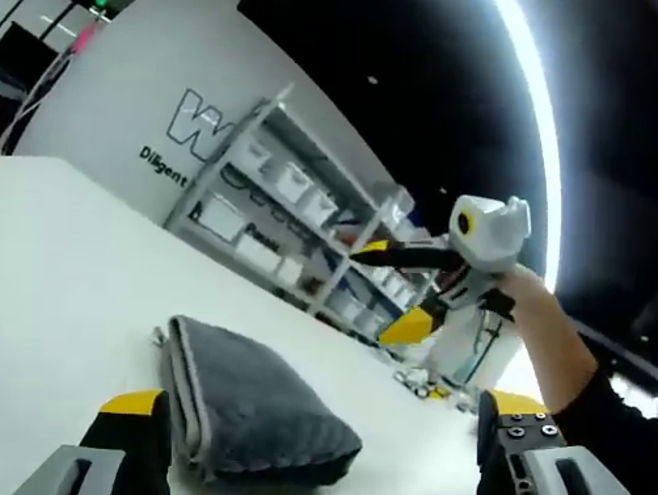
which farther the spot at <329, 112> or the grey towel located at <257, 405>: The spot at <329, 112>.
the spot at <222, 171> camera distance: 2.38 m.
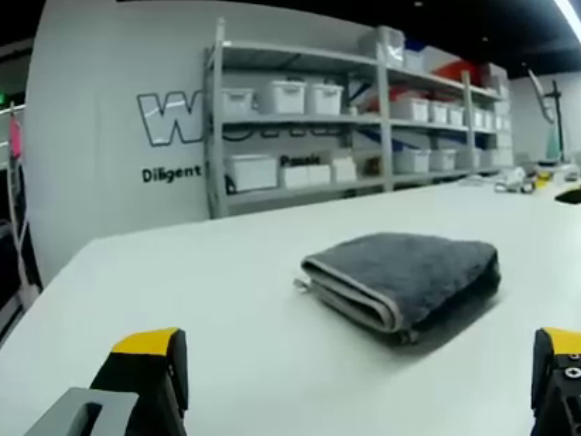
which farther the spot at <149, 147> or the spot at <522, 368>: The spot at <149, 147>.
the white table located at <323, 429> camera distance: 0.16 m.
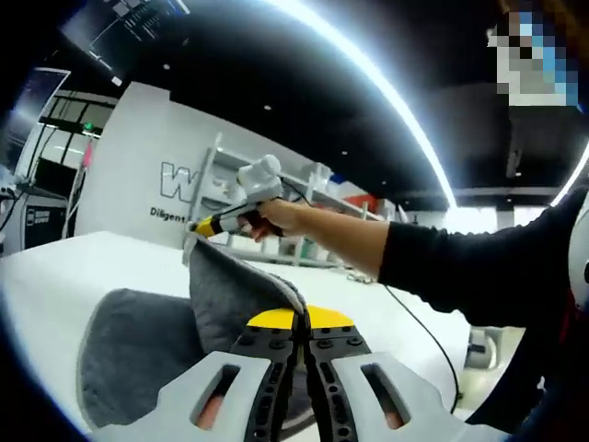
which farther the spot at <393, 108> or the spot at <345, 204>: The spot at <345, 204>.
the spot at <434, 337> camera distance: 0.31 m.
